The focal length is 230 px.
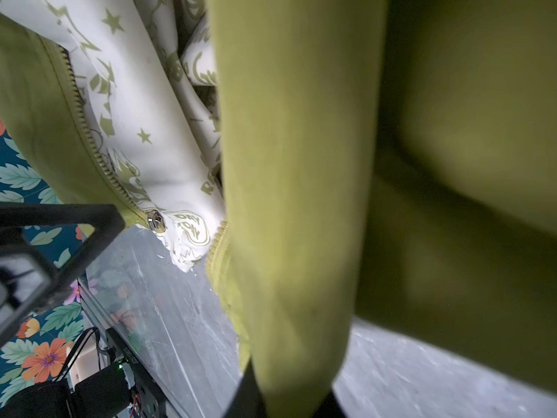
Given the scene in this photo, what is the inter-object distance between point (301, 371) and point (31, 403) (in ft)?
1.39

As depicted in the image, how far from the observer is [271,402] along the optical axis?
0.06m

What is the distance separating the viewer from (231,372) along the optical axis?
210 millimetres

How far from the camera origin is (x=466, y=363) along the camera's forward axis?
98 mm

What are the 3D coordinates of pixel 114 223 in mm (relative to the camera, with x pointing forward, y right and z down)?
(133, -93, 8)

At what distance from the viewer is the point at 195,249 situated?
0.601ft

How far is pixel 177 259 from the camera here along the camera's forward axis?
0.708ft

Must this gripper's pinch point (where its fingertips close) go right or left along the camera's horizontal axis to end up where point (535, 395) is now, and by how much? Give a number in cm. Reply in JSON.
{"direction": "right", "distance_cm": 9.4}

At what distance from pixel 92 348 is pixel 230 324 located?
1.330 ft

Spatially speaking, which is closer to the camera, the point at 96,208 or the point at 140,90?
the point at 140,90

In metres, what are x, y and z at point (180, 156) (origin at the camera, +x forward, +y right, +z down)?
(0.121, -0.051, -0.026)

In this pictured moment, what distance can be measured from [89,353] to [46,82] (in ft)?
1.50

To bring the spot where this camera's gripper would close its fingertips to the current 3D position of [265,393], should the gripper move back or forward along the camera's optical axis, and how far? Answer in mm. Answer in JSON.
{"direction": "back", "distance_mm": 32}

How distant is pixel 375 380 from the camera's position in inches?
4.92

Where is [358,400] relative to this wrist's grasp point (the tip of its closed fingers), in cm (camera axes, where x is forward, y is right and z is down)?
(3.7, 4.5, 5.2)

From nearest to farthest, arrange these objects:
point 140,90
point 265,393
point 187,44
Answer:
point 265,393
point 140,90
point 187,44

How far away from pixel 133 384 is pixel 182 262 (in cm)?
29.1

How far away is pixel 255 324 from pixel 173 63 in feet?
0.40

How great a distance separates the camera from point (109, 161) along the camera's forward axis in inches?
7.10

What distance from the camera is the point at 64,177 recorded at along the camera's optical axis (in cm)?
18.8

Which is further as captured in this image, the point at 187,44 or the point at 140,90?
the point at 187,44

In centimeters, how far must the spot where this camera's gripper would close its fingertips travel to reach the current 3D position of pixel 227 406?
18.4

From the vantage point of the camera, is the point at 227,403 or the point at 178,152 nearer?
the point at 178,152

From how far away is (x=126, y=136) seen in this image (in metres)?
0.12

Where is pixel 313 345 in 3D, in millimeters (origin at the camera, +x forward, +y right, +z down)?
(65, 10, 35)

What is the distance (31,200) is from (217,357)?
54.4 centimetres

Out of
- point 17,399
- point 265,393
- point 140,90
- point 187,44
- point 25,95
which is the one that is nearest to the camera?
point 265,393
